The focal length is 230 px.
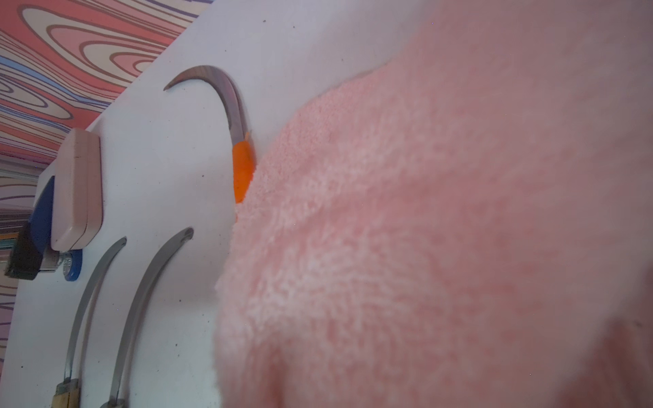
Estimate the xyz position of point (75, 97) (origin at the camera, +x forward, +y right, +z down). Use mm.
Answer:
(388, -409, -169)

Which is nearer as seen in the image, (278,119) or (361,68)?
(361,68)

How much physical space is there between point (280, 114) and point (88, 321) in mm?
331

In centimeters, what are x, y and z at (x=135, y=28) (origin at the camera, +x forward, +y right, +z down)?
(29.9, -23.5, -21.4)

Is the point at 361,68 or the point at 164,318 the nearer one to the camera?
the point at 361,68

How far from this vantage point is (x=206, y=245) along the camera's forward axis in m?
0.19

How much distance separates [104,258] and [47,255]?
0.320ft

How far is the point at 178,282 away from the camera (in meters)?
0.20

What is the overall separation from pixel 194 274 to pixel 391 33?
0.21m

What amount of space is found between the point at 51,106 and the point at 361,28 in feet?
1.83

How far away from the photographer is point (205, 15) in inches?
9.79

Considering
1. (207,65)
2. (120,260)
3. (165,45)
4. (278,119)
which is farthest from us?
(165,45)

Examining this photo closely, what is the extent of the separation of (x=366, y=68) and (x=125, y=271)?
0.30 meters

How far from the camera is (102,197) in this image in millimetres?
314

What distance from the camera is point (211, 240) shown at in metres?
0.18

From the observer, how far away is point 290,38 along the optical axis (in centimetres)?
17.5

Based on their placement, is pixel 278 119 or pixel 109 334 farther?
pixel 109 334

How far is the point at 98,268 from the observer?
27.5cm

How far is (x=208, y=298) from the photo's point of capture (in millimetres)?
175

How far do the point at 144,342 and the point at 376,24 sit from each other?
302 millimetres

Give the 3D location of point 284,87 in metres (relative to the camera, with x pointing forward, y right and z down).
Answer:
(0.169, -0.023, -0.081)

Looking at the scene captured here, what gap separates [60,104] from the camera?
39.9 cm

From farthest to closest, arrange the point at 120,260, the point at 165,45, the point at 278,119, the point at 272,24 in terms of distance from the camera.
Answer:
the point at 165,45, the point at 120,260, the point at 272,24, the point at 278,119
